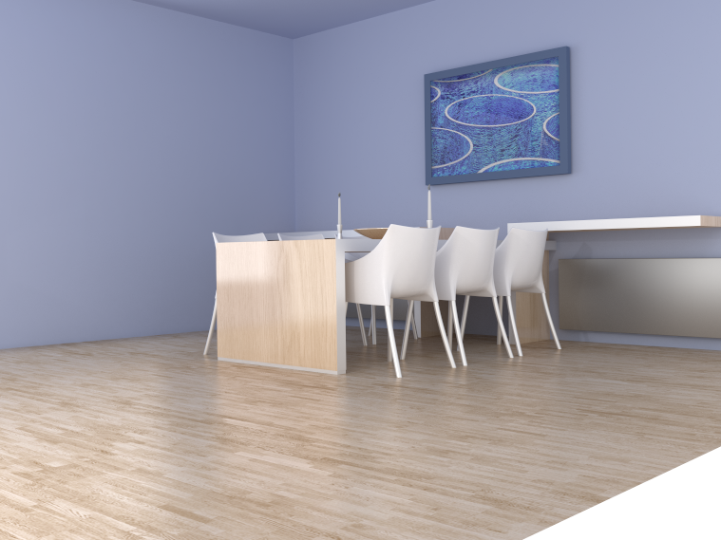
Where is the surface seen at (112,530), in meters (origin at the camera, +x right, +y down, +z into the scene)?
(-0.57, 0.60, 1.93)

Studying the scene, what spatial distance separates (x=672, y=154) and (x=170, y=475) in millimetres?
4349

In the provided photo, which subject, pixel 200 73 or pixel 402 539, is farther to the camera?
pixel 200 73

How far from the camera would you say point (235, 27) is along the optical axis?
7.42 m

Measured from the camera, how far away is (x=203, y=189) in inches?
282

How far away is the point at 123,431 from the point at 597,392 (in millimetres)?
2100

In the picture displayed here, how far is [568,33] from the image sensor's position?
6.10 metres

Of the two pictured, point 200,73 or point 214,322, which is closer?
point 214,322

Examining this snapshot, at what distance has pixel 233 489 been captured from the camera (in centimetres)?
227

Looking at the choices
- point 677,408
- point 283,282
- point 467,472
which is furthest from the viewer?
point 283,282

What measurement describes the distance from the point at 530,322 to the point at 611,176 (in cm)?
115

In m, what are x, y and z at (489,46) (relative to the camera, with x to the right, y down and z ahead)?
(0.99, -1.72, 6.53)

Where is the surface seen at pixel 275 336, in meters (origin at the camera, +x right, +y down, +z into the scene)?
(-0.49, 0.38, 4.77)

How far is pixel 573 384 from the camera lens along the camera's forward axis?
4.08 meters

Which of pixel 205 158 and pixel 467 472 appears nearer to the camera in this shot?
pixel 467 472

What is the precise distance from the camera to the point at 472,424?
3.14 m

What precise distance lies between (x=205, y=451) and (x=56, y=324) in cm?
385

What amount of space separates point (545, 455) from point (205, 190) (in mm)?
5052

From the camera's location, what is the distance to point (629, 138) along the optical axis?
582 cm

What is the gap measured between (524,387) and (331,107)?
430 cm

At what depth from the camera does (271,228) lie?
775 cm

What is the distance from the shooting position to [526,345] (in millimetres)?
5808

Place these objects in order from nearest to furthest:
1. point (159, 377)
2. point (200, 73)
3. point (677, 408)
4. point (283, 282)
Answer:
point (677, 408) < point (159, 377) < point (283, 282) < point (200, 73)
